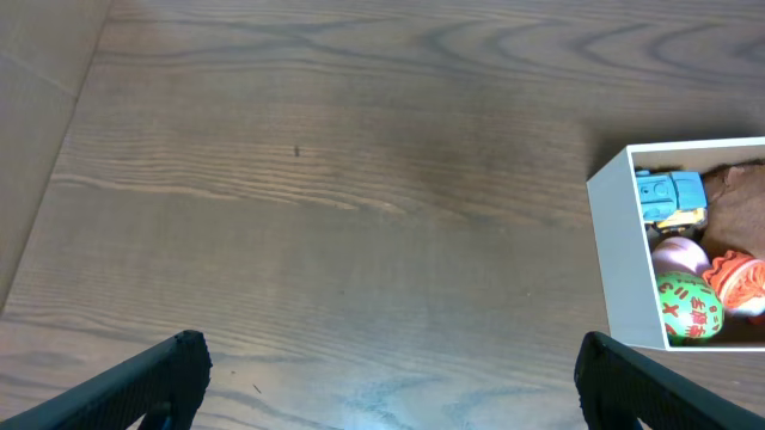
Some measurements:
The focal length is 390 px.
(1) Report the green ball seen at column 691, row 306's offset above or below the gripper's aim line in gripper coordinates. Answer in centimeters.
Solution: Shift 14.2 centimeters down.
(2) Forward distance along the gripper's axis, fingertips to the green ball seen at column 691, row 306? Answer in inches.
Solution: 7.5 inches from the fingertips.
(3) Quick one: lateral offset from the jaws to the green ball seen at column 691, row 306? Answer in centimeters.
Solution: About 26.2 centimeters right.
